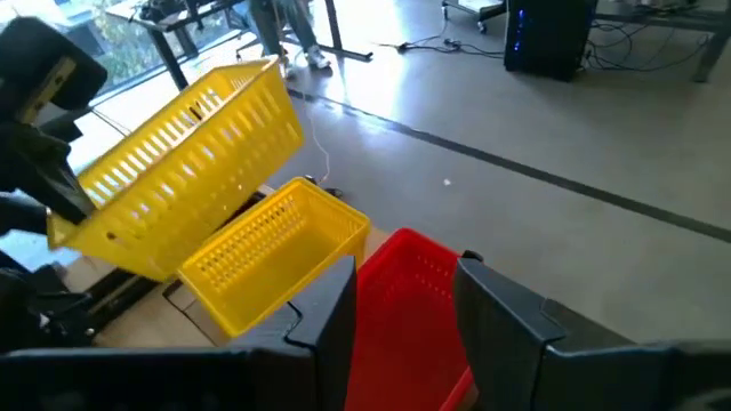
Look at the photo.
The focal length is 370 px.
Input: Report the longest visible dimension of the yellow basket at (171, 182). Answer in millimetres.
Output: 190 mm.
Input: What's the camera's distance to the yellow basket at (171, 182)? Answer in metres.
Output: 0.270 m.
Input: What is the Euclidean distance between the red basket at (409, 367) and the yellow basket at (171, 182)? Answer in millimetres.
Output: 239 mm.
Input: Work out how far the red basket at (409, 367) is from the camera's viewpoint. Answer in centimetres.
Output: 31.0 cm.
